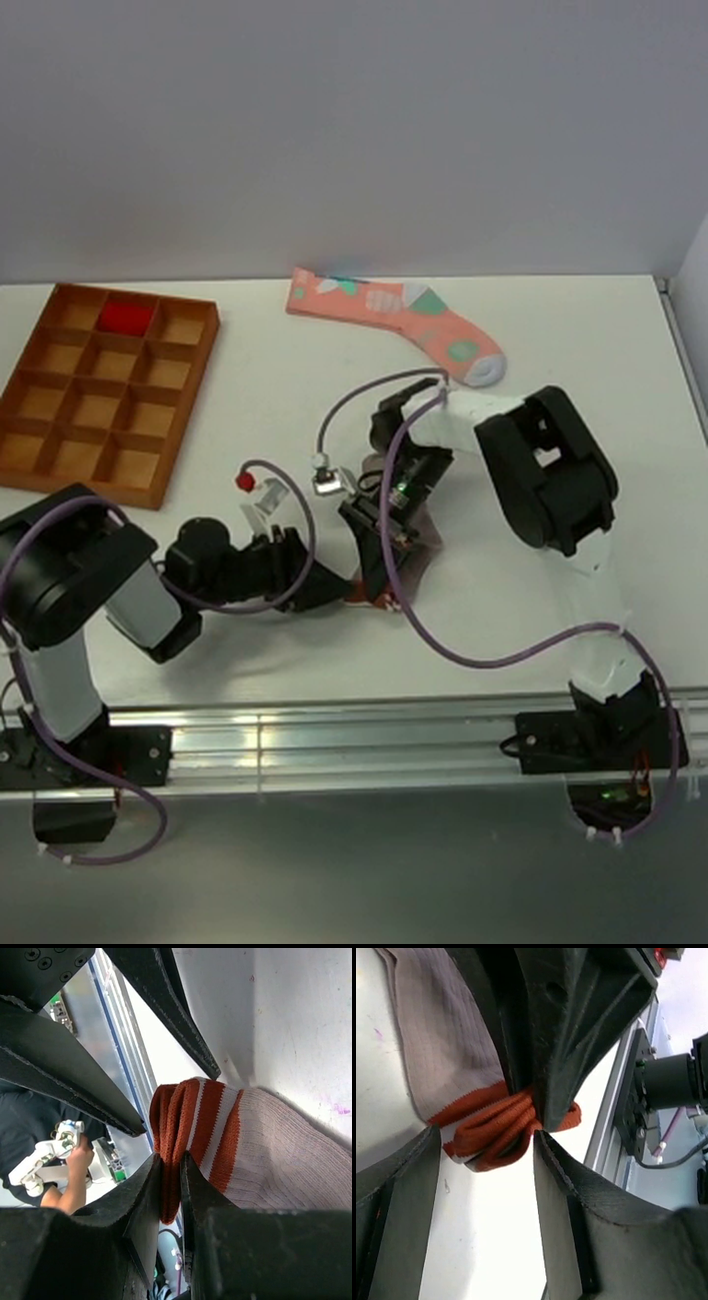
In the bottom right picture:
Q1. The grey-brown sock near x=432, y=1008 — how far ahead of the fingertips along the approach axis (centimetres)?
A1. 6.7

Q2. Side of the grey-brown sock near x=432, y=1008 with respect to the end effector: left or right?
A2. left

